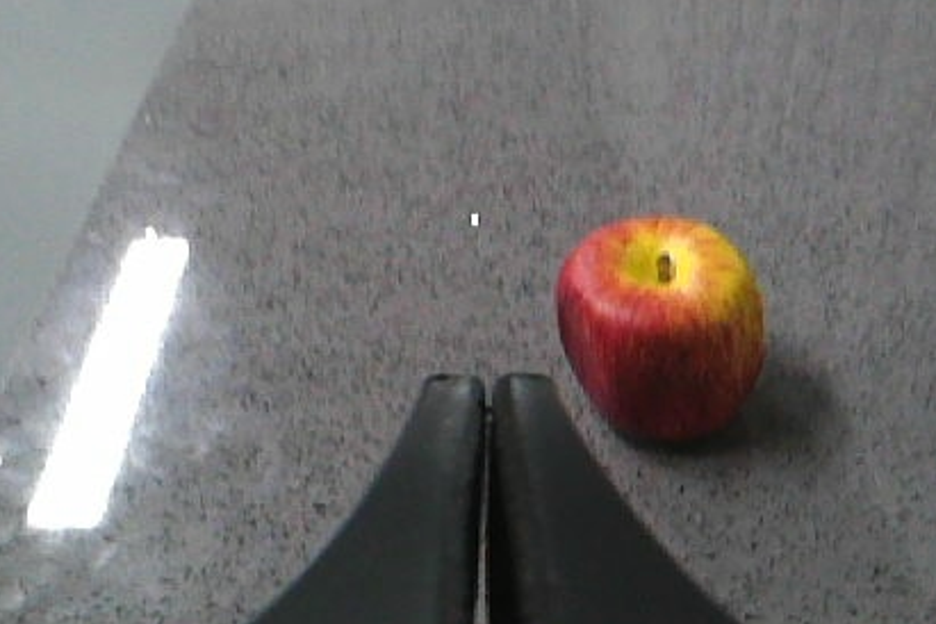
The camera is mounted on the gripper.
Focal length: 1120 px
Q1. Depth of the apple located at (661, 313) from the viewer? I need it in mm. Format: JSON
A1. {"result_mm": 360}

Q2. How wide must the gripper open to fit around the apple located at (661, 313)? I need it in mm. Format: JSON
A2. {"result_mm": 67}

